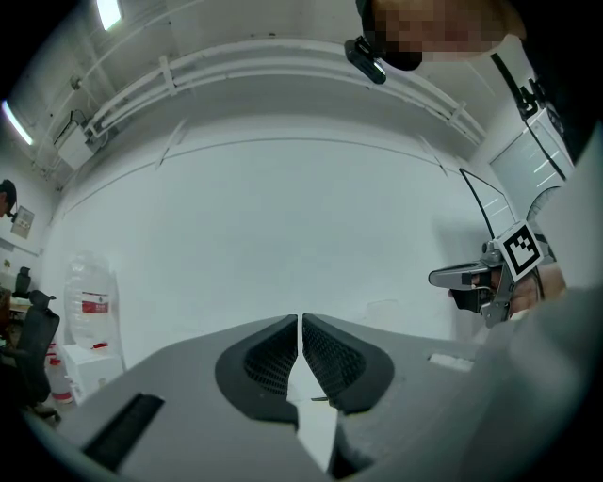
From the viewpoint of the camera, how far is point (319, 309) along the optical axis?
524 mm

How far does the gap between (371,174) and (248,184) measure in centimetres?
74.4

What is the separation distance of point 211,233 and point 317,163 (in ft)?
2.286

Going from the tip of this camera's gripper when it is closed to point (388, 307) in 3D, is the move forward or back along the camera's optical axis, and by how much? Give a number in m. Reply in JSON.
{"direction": "forward", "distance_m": 0.306}

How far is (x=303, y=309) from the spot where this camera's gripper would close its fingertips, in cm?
46.0

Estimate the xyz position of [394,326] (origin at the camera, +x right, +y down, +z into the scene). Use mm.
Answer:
(312, 290, 390)

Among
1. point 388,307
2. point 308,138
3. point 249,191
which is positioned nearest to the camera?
point 388,307

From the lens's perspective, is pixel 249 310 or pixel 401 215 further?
pixel 401 215

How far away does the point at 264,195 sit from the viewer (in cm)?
67.4

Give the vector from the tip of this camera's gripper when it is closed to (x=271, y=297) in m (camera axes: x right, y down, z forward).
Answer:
(-0.125, 0.168, 0.413)

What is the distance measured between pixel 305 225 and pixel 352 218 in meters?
0.240

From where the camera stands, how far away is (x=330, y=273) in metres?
0.575

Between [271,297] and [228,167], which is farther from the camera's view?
[228,167]

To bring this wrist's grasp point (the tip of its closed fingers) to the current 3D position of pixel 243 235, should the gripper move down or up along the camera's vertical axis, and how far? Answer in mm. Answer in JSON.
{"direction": "up", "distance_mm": 76}

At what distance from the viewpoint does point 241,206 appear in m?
0.643

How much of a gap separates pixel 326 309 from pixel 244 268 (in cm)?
36.6

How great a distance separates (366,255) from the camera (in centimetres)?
61.7

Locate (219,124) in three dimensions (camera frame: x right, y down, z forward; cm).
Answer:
(-69.6, -97.7, 89.4)

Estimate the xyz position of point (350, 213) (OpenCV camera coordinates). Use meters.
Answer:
(0.245, -0.139, 0.685)

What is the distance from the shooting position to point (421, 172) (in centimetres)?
90.9

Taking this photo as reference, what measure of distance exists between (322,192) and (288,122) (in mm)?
760

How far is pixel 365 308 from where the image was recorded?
1.759 ft

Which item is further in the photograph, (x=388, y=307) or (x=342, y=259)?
(x=342, y=259)

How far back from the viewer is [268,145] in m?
0.813

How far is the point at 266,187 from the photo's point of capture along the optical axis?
69.1cm

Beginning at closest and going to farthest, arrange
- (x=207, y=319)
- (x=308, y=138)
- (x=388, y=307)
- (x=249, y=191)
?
(x=388, y=307) → (x=207, y=319) → (x=249, y=191) → (x=308, y=138)

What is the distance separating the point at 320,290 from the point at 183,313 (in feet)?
1.941
